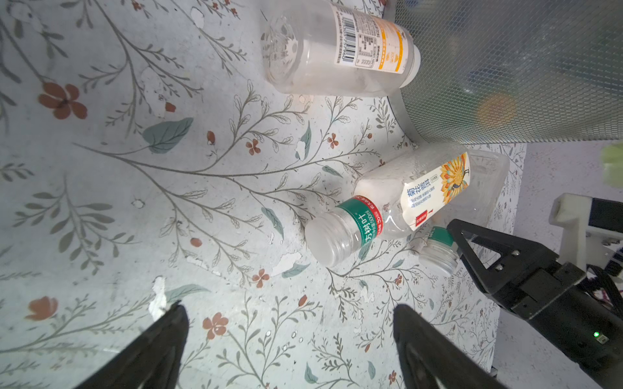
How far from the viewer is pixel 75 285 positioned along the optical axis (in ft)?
0.404

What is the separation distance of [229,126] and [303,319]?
0.592 ft

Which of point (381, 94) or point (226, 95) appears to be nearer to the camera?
point (226, 95)

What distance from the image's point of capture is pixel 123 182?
0.132m

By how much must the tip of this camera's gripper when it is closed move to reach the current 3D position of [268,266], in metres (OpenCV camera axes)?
(-0.021, 0.009, 0.095)

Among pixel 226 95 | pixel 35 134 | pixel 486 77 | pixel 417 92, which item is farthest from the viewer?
pixel 417 92

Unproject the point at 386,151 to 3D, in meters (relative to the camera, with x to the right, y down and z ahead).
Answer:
(0.114, -0.048, 0.269)

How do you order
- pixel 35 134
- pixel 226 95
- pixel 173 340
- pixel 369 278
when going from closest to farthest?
pixel 173 340 → pixel 35 134 → pixel 226 95 → pixel 369 278

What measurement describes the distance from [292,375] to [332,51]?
10.36 inches

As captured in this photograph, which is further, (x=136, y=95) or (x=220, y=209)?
(x=220, y=209)

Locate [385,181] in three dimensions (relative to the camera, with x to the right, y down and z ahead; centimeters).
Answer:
(8.3, -1.0, 19.7)

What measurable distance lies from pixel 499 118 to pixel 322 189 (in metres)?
0.179

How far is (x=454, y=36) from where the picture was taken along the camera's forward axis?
199mm

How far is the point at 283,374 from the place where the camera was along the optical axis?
0.673 feet

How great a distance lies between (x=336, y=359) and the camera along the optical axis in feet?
0.798

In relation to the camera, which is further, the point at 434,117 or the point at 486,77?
the point at 434,117

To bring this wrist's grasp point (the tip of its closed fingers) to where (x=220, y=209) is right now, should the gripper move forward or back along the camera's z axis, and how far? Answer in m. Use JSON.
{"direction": "forward", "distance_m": 0.070}

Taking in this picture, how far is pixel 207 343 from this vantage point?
0.165 m

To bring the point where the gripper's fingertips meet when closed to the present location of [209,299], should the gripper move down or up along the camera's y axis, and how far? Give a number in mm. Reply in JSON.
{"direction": "down", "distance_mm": 24}

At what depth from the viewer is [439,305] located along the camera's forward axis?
0.378m

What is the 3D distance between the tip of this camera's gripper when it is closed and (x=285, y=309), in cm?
11.9

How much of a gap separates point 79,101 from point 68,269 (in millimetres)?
87

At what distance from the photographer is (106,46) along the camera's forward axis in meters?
0.125

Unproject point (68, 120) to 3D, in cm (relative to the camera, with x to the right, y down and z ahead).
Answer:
(-12.2, -3.7, 11.8)

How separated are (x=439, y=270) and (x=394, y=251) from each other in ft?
0.186

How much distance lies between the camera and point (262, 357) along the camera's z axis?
192 millimetres

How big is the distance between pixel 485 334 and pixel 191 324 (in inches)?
27.10
